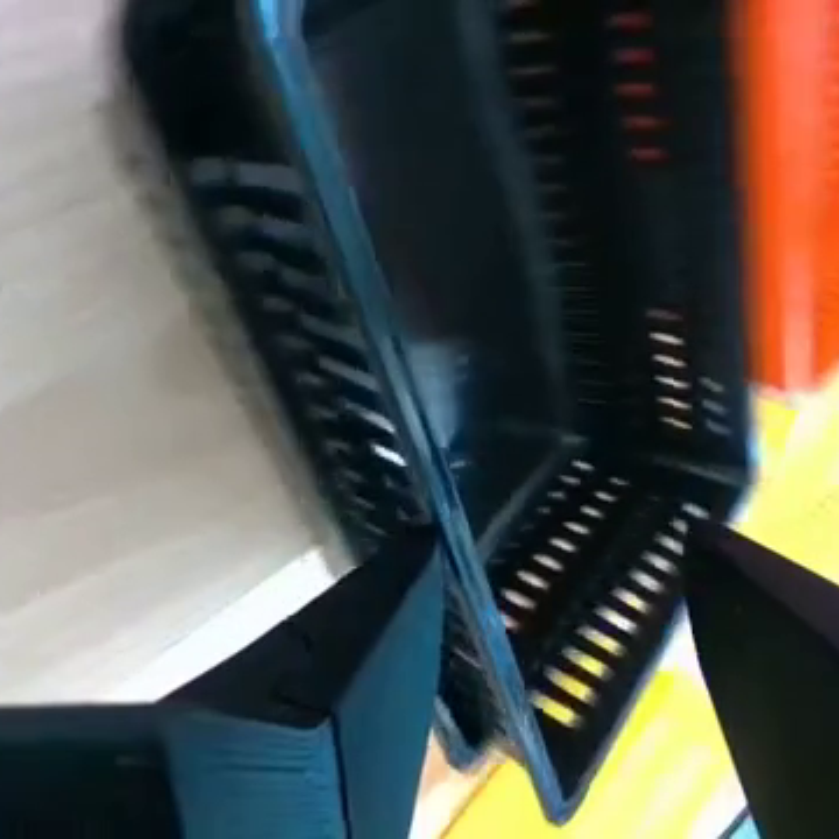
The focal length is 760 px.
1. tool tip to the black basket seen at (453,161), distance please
11.6 cm
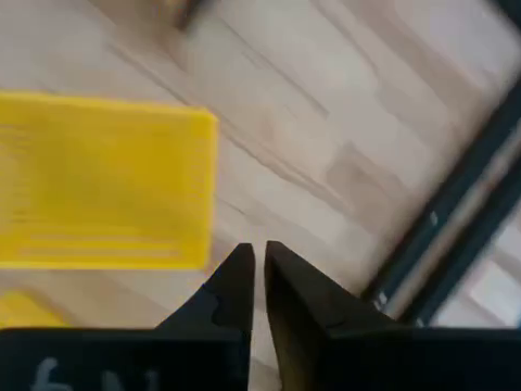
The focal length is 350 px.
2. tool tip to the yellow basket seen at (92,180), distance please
21.6 cm
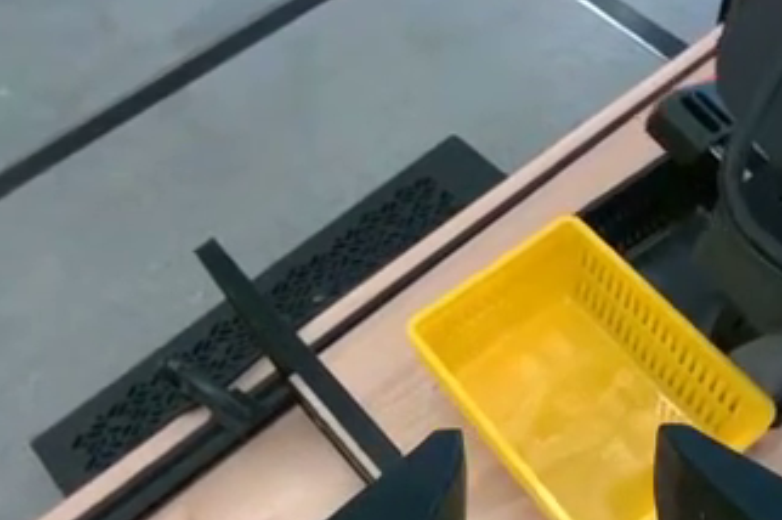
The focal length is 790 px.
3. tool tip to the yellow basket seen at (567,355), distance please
35.2 cm
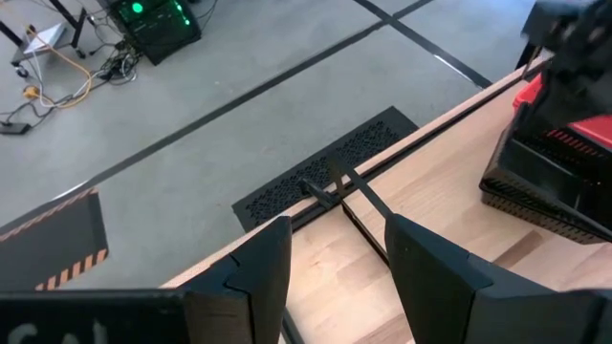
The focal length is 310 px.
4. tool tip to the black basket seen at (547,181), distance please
44.6 cm
